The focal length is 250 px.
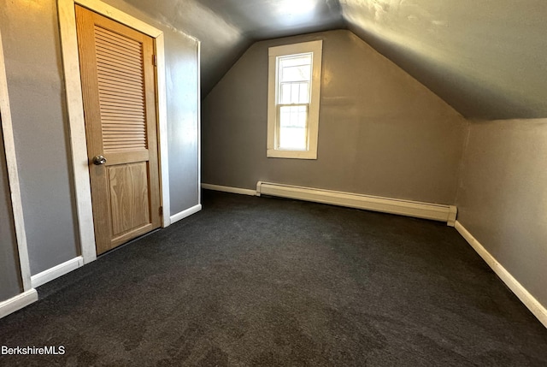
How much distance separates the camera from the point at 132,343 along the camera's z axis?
1.33 meters

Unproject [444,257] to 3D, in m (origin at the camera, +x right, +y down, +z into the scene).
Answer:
(1.59, 0.69, 2.35)

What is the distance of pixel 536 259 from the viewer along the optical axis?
5.46 feet

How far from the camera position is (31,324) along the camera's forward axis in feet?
4.73

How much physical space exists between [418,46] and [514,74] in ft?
2.93

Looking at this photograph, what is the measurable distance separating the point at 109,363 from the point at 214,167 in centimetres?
367

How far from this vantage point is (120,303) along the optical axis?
64.1 inches

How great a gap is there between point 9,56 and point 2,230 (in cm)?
105

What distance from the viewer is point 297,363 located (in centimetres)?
123

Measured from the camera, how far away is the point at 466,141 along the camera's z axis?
308cm

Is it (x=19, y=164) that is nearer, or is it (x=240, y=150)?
(x=19, y=164)

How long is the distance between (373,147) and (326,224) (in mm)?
1344

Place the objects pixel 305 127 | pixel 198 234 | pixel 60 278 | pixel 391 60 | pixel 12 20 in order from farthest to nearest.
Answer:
pixel 305 127
pixel 391 60
pixel 198 234
pixel 60 278
pixel 12 20

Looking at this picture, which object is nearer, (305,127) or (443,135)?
(443,135)

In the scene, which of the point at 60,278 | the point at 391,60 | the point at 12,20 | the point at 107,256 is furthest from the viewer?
the point at 391,60

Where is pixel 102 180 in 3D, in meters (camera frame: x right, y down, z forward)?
(-1.47, -0.03, 2.17)

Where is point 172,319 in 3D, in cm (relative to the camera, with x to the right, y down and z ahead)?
(-60, 81, 150)

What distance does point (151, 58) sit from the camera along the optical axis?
8.19 ft

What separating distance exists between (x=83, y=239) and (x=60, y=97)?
3.59 feet

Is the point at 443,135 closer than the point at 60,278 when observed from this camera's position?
No

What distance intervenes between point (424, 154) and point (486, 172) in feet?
2.82

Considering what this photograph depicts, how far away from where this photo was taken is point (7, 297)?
5.02 feet

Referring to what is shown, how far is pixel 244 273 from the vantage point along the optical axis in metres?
2.01
